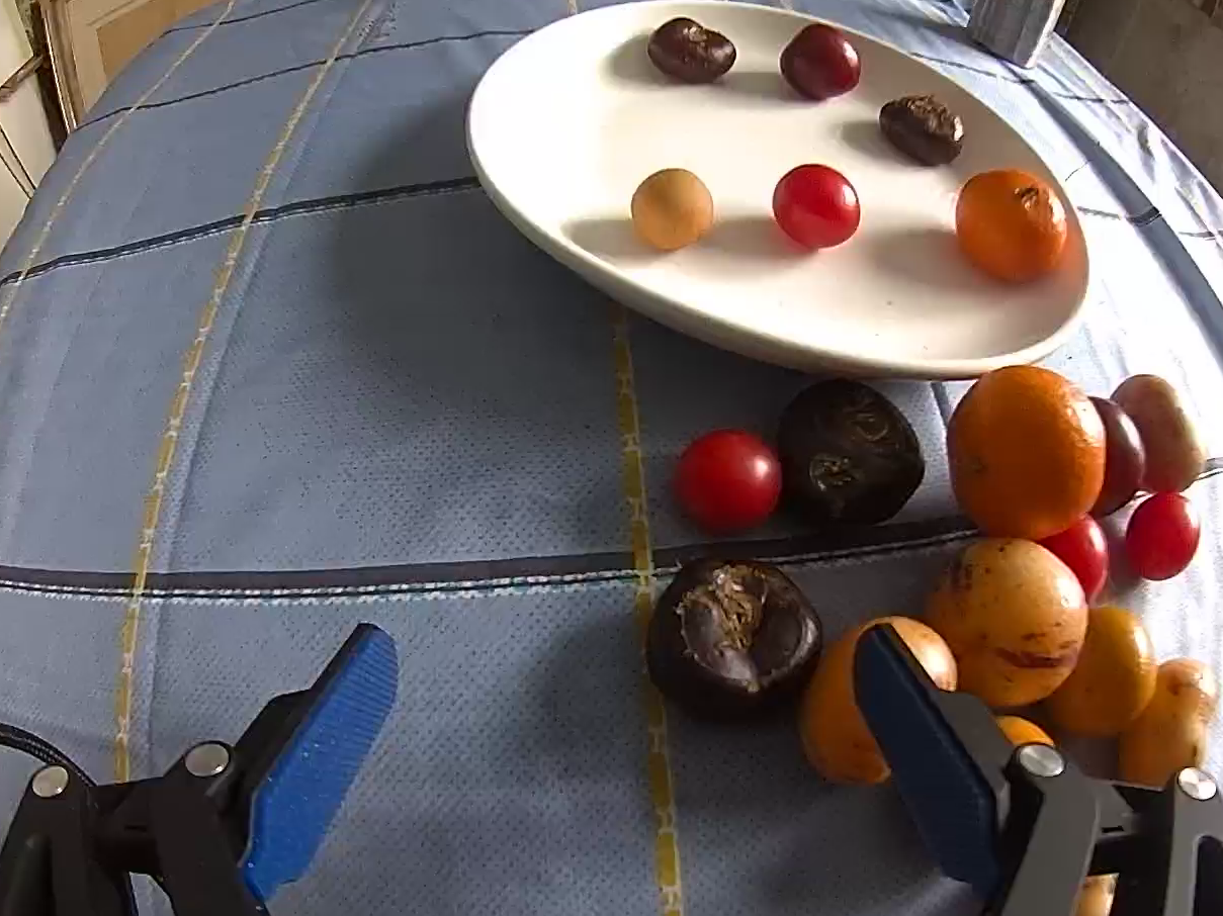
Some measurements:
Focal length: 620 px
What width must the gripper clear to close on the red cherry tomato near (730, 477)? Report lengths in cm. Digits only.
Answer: 2.7
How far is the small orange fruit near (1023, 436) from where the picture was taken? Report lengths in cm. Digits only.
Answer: 12.7
